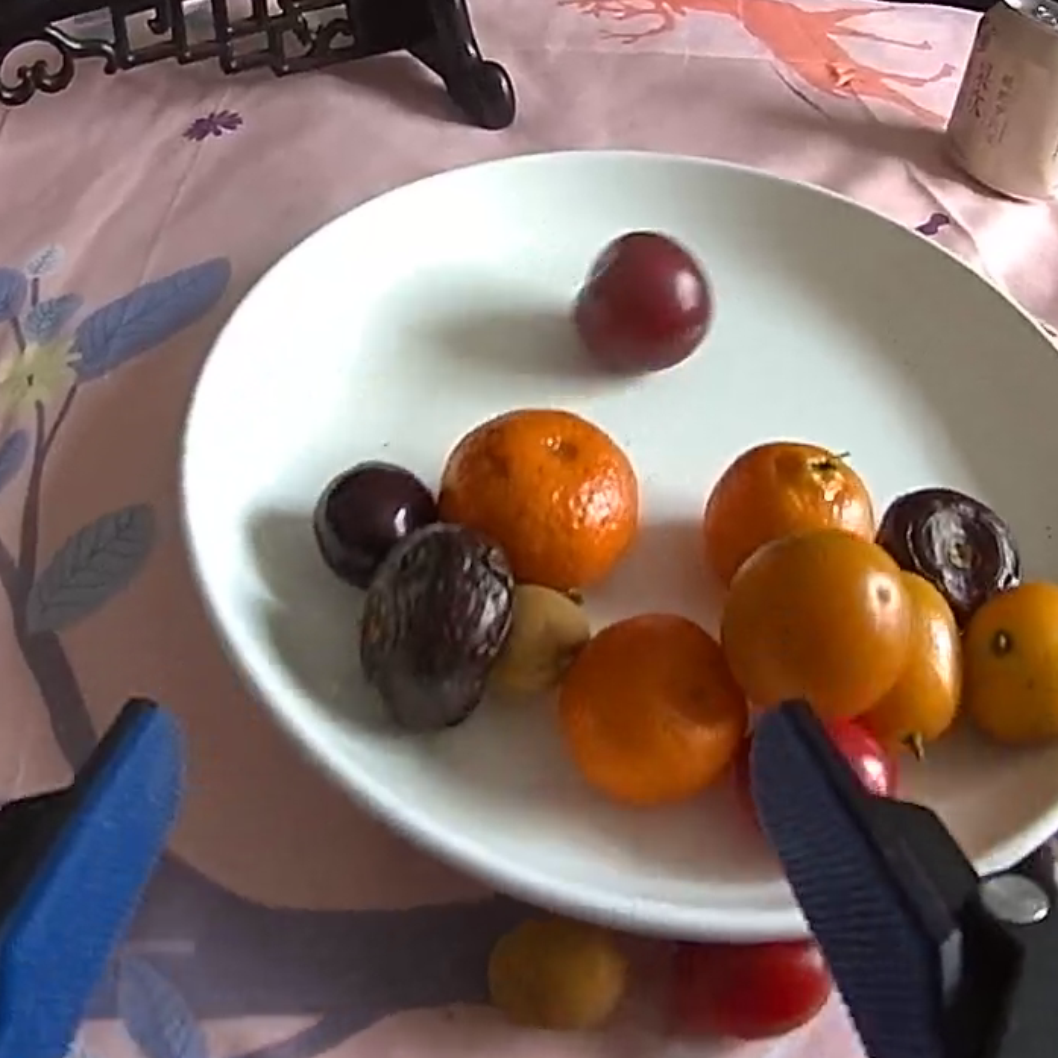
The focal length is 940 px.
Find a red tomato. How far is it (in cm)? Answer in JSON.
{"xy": [729, 988], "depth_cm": 14.8}
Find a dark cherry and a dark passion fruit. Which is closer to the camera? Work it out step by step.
Dark cherry: pixel (366, 509), depth: about 20.7 cm
Dark passion fruit: pixel (442, 598), depth: about 17.5 cm
Comparison: 17.5 < 20.7
Closer to the camera: dark passion fruit
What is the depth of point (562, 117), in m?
0.40
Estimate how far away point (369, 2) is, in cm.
40.5
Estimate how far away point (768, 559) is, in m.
0.16
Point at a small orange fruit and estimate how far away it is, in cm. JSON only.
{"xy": [653, 715], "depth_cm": 16.8}
